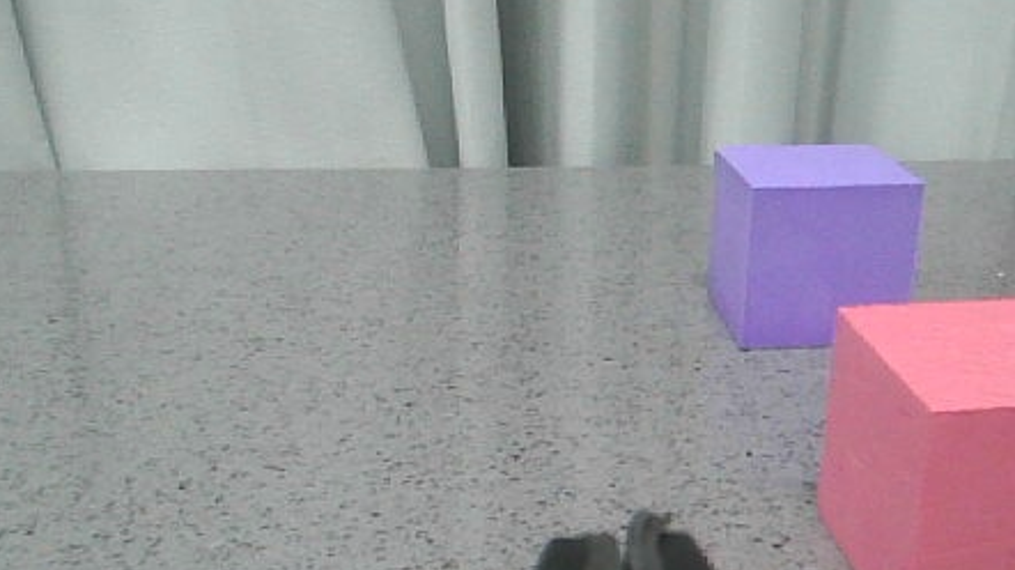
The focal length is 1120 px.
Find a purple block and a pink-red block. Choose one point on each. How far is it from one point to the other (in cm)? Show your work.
Purple block: pixel (816, 224), depth ≈ 38.4 cm
Pink-red block: pixel (1006, 467), depth ≈ 23.2 cm
Difference across the image ≈ 6.8 cm
Depth difference = 38.4 - 23.2 = 15.2 cm
Distance = sqrt(difference across the image^2 + depth difference^2) = sqrt(6.8^2 + 15.2^2) = 16.7 cm
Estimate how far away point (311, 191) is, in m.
0.583
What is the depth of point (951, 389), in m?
0.234
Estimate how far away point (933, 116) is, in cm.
66.8
